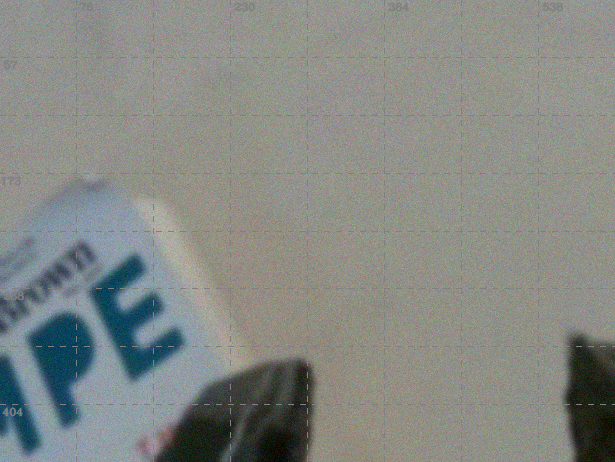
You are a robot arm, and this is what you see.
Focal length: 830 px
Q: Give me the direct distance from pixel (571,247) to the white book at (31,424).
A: 20.3 centimetres.
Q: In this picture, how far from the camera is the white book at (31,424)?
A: 29.2 centimetres.
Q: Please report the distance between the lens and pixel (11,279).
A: 31.4 centimetres.
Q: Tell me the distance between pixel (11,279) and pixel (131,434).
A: 8.1 centimetres.
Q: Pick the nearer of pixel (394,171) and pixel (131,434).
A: Pixel (131,434).
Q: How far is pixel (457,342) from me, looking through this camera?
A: 29.1 centimetres.
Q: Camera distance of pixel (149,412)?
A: 27.5 centimetres.
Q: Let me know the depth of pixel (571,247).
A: 29.9 centimetres.
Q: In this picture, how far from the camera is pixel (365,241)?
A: 31.5 centimetres.
